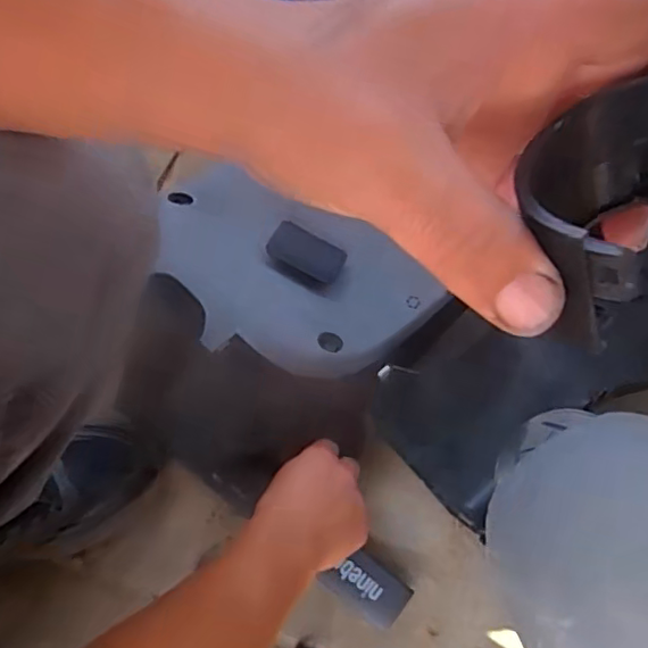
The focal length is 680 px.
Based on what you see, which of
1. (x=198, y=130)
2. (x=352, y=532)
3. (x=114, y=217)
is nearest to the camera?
(x=198, y=130)

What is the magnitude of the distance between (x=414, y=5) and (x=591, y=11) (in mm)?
42

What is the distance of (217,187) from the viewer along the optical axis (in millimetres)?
621

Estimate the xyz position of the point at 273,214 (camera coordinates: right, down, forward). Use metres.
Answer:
(-0.043, -0.094, 0.603)

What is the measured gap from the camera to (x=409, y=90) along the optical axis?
157mm

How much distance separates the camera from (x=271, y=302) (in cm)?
56.2

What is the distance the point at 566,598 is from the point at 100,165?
261mm

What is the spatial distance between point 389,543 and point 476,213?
480mm

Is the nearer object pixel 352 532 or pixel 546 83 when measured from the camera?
pixel 546 83

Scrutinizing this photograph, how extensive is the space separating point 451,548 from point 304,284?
0.260 m

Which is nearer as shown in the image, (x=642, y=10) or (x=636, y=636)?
(x=642, y=10)

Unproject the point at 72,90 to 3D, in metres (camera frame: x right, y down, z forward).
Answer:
(-0.073, -0.068, 0.209)

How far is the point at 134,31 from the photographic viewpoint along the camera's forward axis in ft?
0.656

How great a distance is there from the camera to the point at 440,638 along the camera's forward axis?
1.804 ft

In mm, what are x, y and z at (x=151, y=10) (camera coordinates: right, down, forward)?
(-48, -88, 201)

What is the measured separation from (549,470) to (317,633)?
0.328 meters

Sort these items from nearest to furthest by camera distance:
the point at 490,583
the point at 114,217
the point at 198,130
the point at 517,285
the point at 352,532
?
1. the point at 517,285
2. the point at 198,130
3. the point at 114,217
4. the point at 352,532
5. the point at 490,583

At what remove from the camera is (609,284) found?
0.479 feet

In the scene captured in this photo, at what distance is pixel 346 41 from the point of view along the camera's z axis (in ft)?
0.550

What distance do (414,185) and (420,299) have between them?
1.485 ft

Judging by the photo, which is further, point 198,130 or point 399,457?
point 399,457

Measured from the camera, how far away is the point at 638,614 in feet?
0.810

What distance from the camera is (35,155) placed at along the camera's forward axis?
10.42 inches
